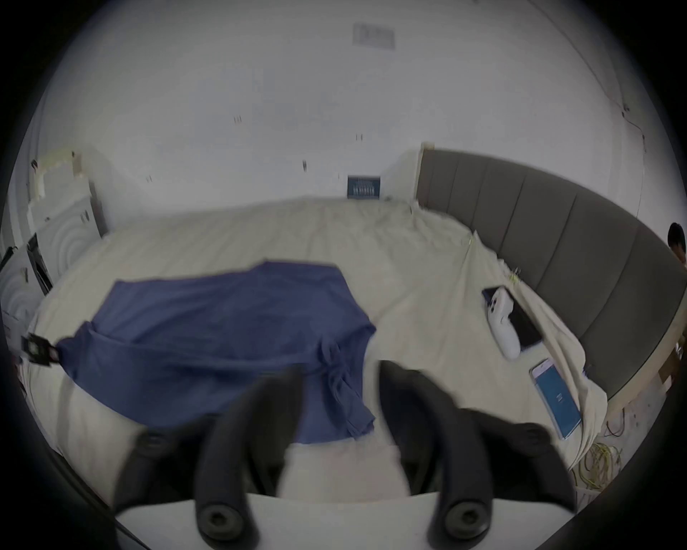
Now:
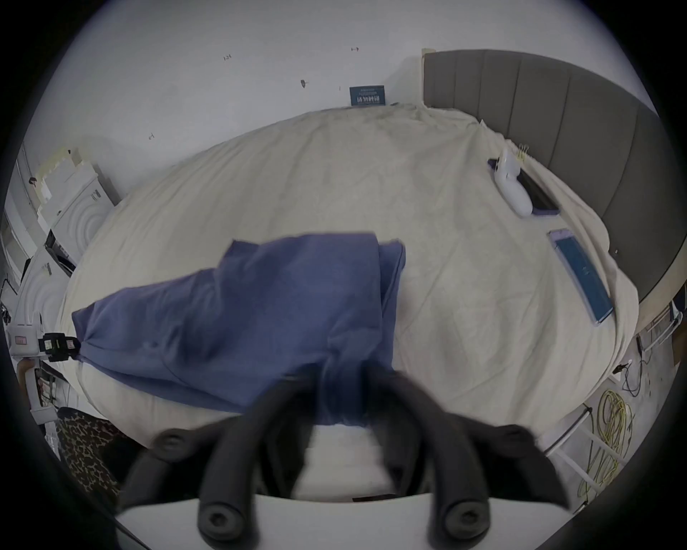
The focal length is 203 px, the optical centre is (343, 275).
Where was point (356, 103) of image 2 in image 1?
[352, 194]
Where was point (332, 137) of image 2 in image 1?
[332, 251]
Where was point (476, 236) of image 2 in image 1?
[469, 397]
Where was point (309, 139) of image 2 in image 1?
[308, 248]
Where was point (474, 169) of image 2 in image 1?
[470, 306]
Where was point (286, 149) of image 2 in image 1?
[284, 257]
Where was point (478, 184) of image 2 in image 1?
[474, 329]
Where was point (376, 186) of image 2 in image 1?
[381, 340]
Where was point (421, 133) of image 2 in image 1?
[420, 254]
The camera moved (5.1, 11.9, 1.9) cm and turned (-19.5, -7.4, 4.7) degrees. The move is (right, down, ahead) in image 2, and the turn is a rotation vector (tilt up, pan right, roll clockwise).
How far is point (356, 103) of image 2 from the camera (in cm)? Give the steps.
Same point in image 1: (352, 194)
Lens distortion: too large to triangulate
Estimated depth ≈ 79.3 cm
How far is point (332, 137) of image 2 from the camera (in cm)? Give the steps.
Same point in image 1: (332, 251)
Lens distortion: too large to triangulate
Estimated depth ≈ 43.1 cm
